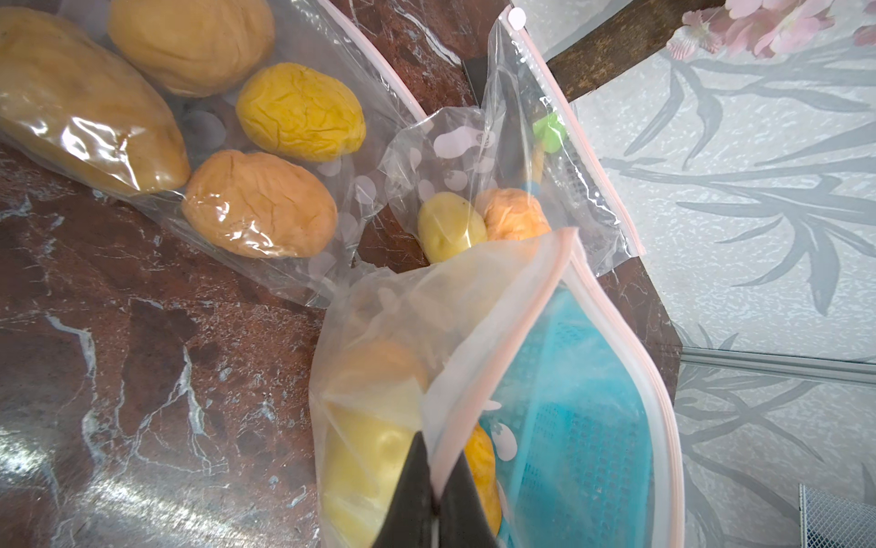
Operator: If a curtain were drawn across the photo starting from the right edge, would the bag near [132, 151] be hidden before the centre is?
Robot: no
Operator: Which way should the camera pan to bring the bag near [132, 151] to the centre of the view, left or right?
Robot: left
